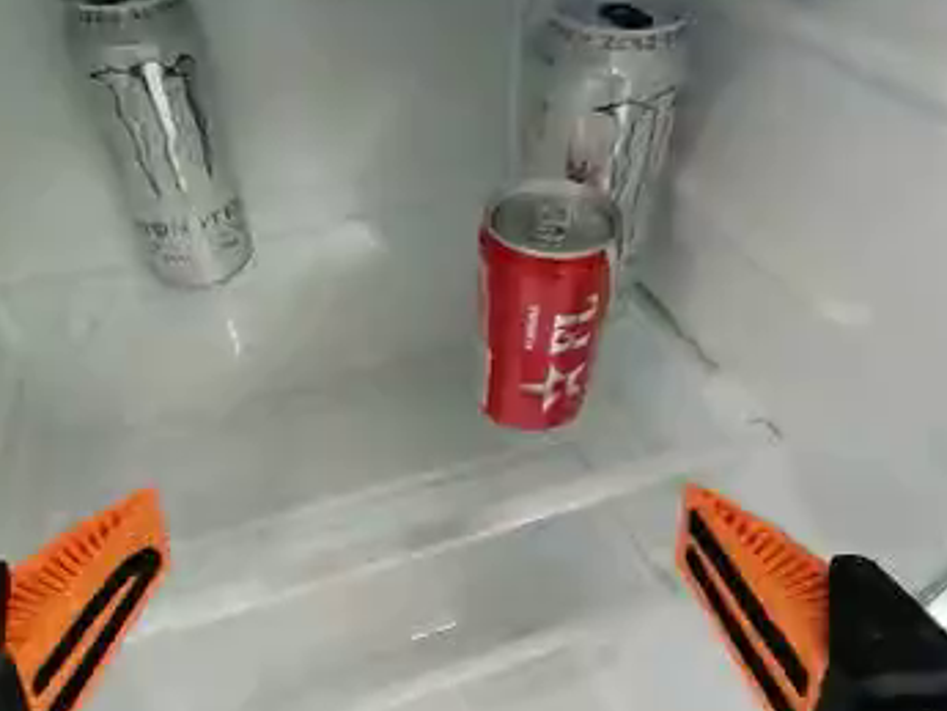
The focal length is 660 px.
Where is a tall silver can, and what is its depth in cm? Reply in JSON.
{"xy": [130, 31], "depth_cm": 28.9}
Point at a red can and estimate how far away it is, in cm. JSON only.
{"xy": [550, 231], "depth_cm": 24.8}
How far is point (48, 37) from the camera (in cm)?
34.2
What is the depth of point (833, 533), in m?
0.290
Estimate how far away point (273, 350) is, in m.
0.504
